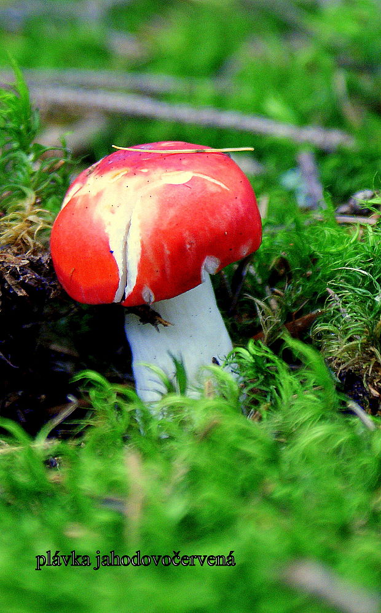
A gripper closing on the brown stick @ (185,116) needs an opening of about 0.7 cm.
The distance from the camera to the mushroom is 15.6 cm.
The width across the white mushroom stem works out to 2.2 cm.
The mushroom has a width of 5.3 cm.
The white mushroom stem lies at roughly 17.9 cm from the camera.
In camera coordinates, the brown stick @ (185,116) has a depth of 30.5 cm.
